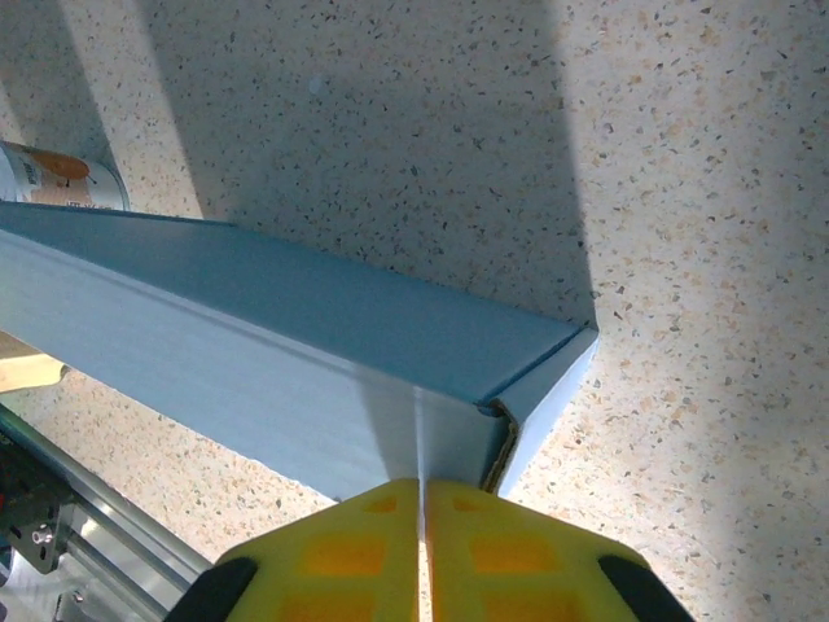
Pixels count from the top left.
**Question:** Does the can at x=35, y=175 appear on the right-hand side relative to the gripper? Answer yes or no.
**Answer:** no

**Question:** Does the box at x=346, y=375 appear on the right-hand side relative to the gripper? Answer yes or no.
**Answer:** no

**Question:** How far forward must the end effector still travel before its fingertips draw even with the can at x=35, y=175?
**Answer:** About 8 in.

